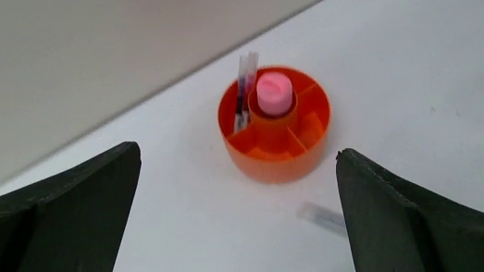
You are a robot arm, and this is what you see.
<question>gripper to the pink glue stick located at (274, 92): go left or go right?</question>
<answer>right</answer>
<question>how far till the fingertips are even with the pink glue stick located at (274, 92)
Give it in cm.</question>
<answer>20.4</answer>
